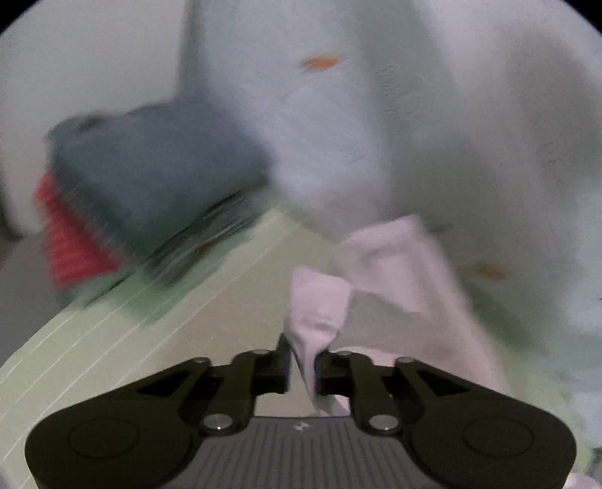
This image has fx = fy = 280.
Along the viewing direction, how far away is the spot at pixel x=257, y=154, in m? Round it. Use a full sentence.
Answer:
The camera is separated from the spot at pixel x=257, y=154 by 0.36m.
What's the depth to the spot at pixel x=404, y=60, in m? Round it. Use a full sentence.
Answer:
The spot at pixel x=404, y=60 has a depth from the camera of 0.31m.
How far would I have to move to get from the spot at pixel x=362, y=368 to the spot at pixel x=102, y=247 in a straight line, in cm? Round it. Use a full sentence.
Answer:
The vector from the spot at pixel x=362, y=368 to the spot at pixel x=102, y=247 has a length of 33cm.
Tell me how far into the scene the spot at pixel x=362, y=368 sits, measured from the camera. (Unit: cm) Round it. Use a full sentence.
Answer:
The z-distance from the camera to the spot at pixel x=362, y=368 is 9cm.
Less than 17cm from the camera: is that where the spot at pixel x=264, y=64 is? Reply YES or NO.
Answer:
NO
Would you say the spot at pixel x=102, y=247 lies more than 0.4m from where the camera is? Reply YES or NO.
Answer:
NO
